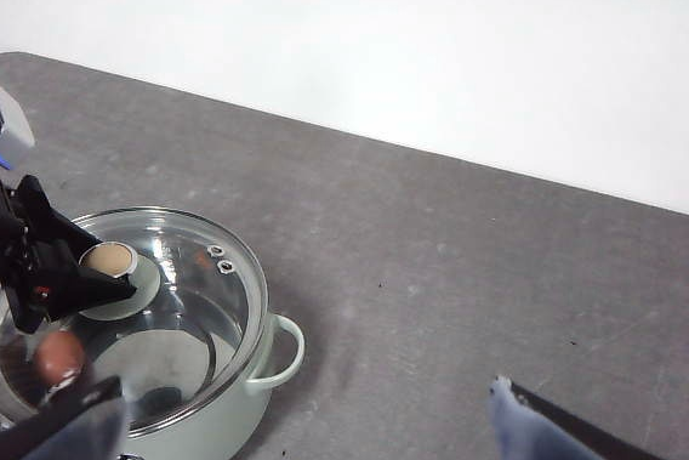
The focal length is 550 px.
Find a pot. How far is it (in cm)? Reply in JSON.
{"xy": [192, 359], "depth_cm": 53.8}
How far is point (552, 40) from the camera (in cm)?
67.4
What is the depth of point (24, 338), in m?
0.491
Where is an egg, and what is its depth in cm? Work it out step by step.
Position in the image: (60, 356)
Edge pixels: (47, 334), (69, 379)
Apparent size = √((69 - 47)² + (379 - 334)²) = 50 px
Physical size ≈ 4.6 cm
Depth = focal length · physical size / apparent size = 550 · 4.6 / 50 = 50.6 cm
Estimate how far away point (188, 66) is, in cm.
89.6
